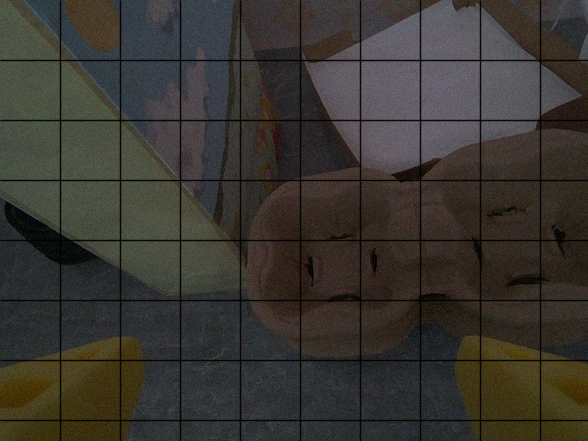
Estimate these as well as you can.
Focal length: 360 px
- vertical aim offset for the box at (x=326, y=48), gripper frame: up 7 cm
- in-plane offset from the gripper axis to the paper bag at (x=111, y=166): left 10 cm, then up 1 cm
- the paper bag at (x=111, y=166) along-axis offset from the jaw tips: 11 cm
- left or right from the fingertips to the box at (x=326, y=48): right
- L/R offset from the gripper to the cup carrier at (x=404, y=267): right 6 cm
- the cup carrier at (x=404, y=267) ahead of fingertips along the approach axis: 10 cm
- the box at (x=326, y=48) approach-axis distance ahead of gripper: 39 cm
